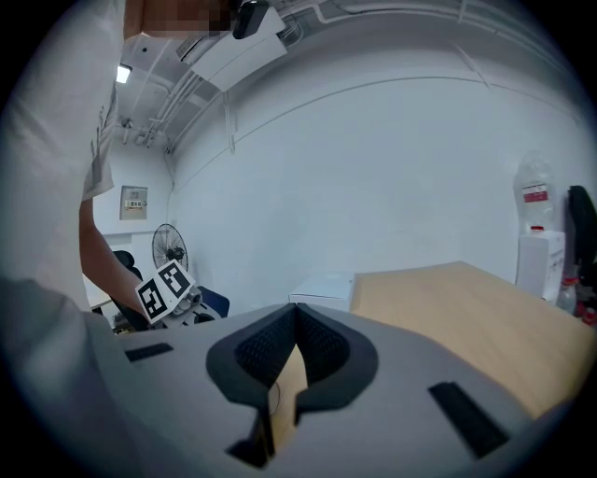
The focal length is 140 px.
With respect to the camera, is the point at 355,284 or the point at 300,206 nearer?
the point at 355,284

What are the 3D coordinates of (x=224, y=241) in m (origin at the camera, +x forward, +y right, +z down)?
(1.394, -0.804, 0.059)

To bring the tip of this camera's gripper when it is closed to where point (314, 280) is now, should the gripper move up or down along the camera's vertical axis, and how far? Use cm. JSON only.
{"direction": "down", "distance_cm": 17.2}

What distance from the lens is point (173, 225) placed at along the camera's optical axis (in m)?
1.990

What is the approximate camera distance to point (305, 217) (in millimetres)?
994

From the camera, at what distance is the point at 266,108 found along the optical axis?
3.571 feet

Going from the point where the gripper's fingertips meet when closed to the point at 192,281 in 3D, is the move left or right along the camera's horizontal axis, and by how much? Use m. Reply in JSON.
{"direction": "left", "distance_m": 0.197}

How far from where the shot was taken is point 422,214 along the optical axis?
67.9 centimetres

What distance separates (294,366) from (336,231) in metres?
0.774

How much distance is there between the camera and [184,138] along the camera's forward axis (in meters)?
1.778

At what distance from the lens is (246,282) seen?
1.294 meters

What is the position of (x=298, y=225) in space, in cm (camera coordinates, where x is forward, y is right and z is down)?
(102.0, -0.7, -7.5)

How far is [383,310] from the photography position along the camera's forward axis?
0.415m

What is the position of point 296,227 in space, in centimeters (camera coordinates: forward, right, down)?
(103.1, -2.7, -6.3)

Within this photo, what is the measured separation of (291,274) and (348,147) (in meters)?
1.001

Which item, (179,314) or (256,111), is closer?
(179,314)

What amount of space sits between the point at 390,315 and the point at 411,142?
98.7 cm

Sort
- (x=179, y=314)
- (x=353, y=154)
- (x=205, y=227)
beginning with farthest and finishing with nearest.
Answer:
1. (x=205, y=227)
2. (x=353, y=154)
3. (x=179, y=314)

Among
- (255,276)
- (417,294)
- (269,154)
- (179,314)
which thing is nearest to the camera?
(179,314)

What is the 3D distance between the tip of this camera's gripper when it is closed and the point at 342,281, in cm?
56.6

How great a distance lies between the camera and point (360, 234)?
84.5cm

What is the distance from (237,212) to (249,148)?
62.6cm

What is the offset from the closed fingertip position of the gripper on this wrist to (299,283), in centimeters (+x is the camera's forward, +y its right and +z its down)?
(94.1, 0.7, 31.1)

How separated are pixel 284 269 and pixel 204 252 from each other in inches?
46.61

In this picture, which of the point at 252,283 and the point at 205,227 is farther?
the point at 205,227

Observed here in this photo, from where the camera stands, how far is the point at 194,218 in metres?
1.664

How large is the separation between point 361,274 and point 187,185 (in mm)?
2507
